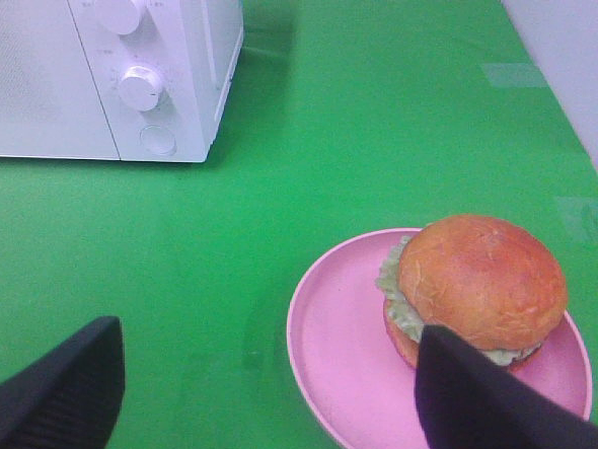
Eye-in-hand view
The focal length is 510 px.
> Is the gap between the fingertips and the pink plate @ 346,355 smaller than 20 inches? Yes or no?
Yes
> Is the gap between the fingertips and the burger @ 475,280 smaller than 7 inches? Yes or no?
No
